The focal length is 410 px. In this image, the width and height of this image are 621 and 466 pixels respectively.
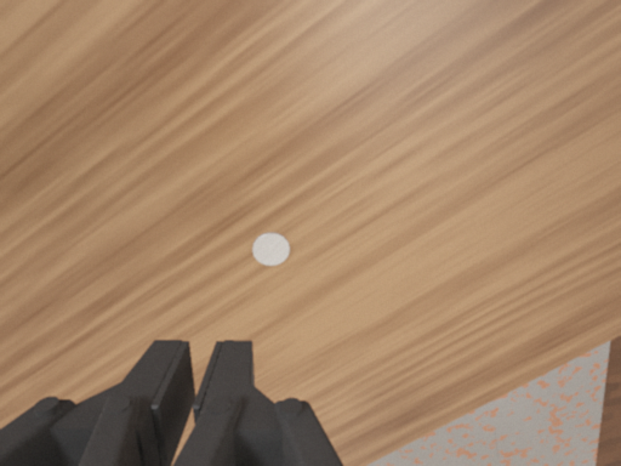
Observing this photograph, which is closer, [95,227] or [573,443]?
[95,227]

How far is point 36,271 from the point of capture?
219 mm

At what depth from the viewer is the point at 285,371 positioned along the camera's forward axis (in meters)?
0.273

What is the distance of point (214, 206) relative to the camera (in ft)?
0.700

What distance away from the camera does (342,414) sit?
0.298m

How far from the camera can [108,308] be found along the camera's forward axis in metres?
0.235

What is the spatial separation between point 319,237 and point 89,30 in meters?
0.142

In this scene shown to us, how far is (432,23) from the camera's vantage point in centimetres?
18.4

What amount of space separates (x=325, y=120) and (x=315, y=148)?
0.014 meters

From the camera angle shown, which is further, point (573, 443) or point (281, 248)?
point (573, 443)

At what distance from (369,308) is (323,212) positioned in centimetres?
7.3

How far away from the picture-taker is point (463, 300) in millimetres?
261

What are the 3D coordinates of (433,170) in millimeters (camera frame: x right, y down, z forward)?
(65, -33, 217)

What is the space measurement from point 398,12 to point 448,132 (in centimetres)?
6.2

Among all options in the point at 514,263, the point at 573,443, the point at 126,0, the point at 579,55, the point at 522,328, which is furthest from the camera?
the point at 573,443

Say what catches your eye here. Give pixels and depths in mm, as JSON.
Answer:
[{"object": "coin", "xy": [271, 249], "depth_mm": 226}]

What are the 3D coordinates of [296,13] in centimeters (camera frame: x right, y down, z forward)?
(-0.6, -9.4, 17.7)

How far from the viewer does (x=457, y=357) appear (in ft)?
0.932
